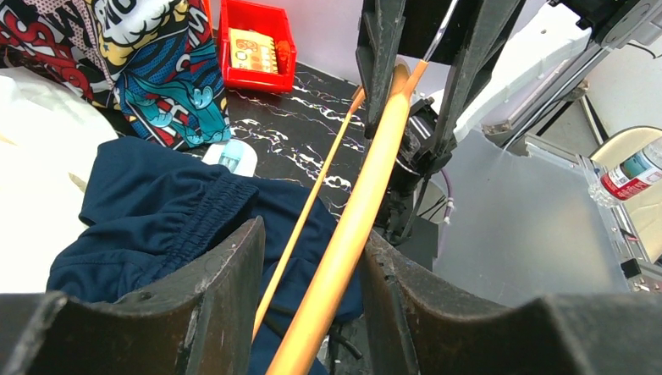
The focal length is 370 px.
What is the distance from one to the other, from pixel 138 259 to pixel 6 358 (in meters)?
0.309

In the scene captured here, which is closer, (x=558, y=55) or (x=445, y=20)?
(x=445, y=20)

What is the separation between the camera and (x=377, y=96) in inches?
6.52

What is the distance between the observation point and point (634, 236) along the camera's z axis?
0.760 meters

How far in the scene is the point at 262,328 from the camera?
361 mm

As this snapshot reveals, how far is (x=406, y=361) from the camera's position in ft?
0.247

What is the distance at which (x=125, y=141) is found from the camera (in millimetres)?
375

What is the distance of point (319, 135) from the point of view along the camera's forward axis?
619 mm

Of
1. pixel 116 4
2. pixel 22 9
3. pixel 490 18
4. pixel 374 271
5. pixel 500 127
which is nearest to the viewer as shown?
pixel 374 271

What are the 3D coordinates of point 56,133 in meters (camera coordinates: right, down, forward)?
(-0.299, -0.059, 0.380)

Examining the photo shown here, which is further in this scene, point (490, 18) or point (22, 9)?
point (22, 9)

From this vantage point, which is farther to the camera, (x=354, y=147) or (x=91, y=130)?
(x=354, y=147)

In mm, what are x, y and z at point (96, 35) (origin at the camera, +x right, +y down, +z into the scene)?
(-274, -176, 409)

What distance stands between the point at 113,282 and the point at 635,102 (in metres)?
3.528

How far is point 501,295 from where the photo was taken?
21.40 inches

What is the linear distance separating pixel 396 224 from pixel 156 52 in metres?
0.390

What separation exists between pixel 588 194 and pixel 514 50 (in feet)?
1.669

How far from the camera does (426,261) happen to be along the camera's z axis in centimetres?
53.0

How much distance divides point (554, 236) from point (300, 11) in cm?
63.0

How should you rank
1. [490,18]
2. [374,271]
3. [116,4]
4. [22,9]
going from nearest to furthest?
[374,271] < [490,18] < [116,4] < [22,9]

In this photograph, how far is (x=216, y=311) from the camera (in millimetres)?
81

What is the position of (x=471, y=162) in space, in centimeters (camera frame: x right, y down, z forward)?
(27.4, -5.0, 72.6)

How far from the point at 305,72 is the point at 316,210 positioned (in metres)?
0.350
